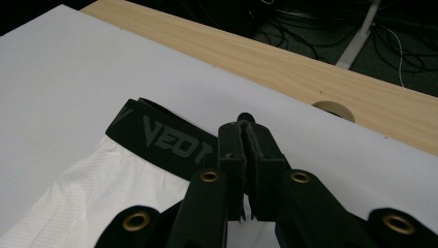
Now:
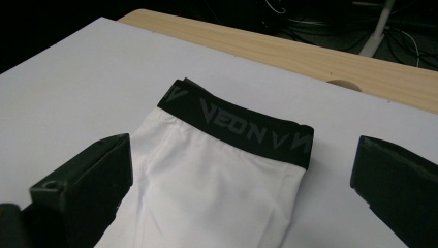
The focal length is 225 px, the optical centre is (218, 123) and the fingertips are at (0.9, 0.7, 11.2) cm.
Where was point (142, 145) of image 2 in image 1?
[80, 180]
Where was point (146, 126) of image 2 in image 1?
[86, 157]
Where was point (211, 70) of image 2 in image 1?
[183, 83]
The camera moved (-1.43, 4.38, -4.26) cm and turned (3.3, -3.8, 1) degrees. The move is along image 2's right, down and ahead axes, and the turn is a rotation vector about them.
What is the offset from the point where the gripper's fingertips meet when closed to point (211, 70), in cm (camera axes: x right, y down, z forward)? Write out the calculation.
In image 1: (183, 83)
Lens distortion: small
Corrected for the turn = (183, 83) rotated by (-3.3, 3.8, -1) degrees = (198, 97)
Parallax in y = 97 − 70 = 27 px
Pixels from centre = 97 − 123 = -26 px
Depth = (focal length × move down − pixels from centre × move ahead) / parallax = (225 × 4.38 − (-26) × (-4.26)) / 27 = (985.5 − 110.76) / 27 = 874.74 / 27 = 32.4 cm
Right of the camera = (x − centre x) × depth / focal length = (211 − 218) × 32.4 / 225 = -1.0 cm
Down from the camera = (y − centre y) × depth / focal length = (70 − 123) × 32.4 / 225 = -7.6 cm
From the fingertips = (right, down, depth) − fingertips = (-1.0, -7.6, 32.4) − (0.9, 0.7, 11.2) = (-1.9, -8.3, 21.2) cm
Between the fingers? no
